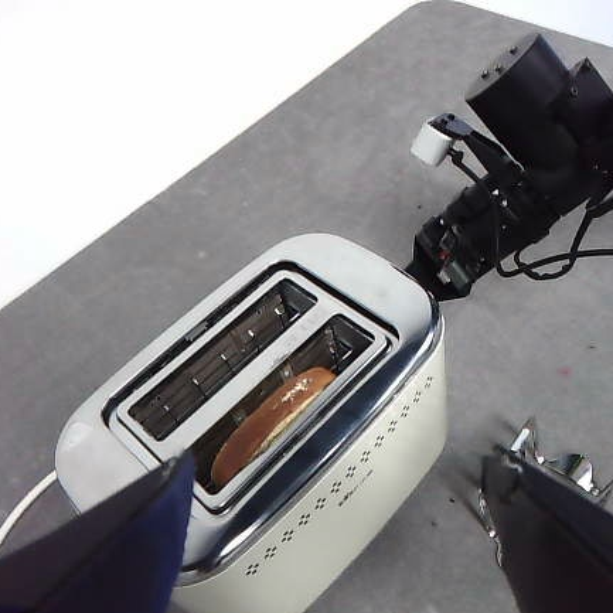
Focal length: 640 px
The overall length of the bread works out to 0.096 m.
